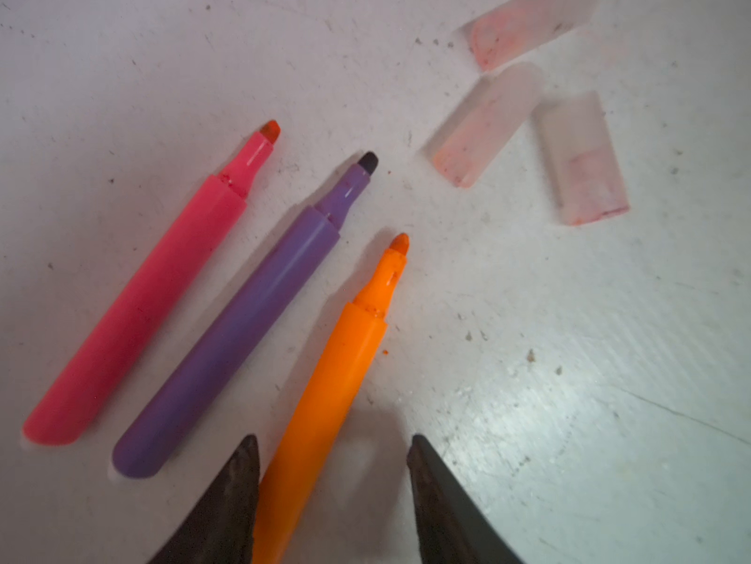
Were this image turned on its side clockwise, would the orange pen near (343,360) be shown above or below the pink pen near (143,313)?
below
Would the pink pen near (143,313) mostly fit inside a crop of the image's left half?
yes
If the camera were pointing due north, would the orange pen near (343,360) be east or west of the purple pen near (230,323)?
east
